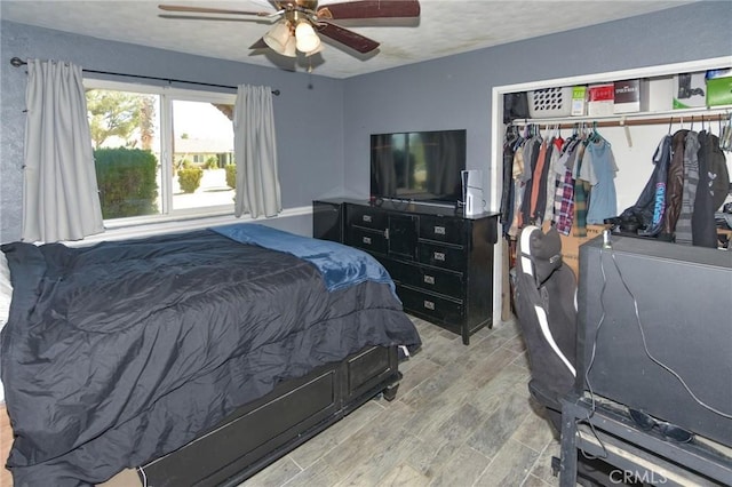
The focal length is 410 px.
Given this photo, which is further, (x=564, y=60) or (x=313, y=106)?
(x=313, y=106)

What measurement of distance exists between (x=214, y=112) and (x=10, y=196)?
1772 mm

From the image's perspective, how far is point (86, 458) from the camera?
1.48 metres

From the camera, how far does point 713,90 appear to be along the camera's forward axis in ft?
9.37

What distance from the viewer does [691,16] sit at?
8.50 ft

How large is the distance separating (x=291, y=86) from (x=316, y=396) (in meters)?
3.41

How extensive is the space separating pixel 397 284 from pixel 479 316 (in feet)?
2.67

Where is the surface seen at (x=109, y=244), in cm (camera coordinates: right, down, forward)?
(-178, 0, 288)

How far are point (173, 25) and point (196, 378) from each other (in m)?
2.55

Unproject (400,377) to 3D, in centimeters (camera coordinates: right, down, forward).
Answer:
(22, 86, 265)

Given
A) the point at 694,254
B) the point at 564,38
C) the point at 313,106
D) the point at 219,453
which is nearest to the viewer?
the point at 694,254

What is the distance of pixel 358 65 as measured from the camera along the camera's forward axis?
4203 mm

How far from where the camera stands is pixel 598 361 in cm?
127

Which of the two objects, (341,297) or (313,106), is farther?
(313,106)

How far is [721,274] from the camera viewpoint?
1.03 m

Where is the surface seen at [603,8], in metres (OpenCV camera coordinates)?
(1.53, -1.52, 2.68)

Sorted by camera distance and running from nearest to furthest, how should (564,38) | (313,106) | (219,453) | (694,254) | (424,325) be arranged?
(694,254) → (219,453) → (564,38) → (424,325) → (313,106)

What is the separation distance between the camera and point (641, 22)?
278cm

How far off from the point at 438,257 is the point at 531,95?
172 cm

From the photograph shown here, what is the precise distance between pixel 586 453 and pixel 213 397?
1422 millimetres

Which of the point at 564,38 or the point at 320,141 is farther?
the point at 320,141

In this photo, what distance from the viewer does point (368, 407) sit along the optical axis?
2576 millimetres

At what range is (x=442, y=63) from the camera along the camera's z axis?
12.8 ft
